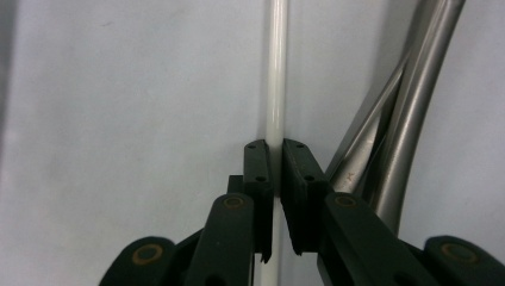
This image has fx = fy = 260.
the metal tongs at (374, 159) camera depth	10.3 cm.
